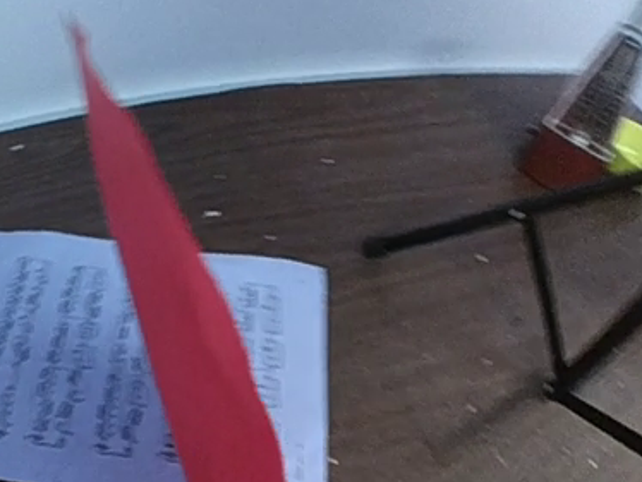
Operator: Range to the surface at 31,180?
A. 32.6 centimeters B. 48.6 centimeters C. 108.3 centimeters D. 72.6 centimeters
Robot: B
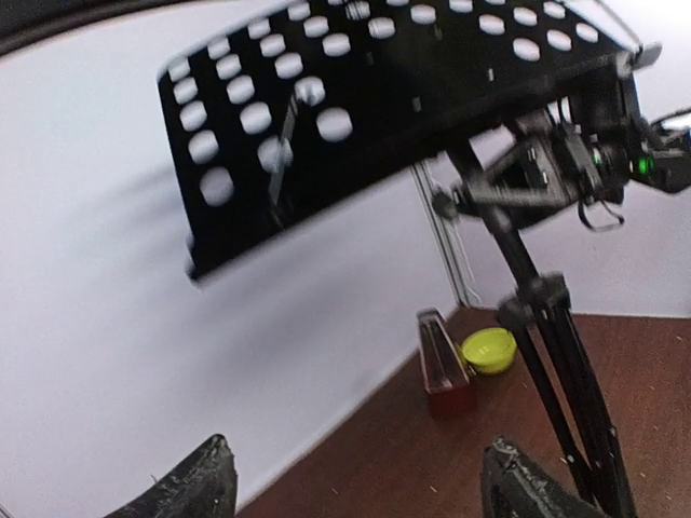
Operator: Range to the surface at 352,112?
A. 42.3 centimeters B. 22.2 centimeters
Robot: B
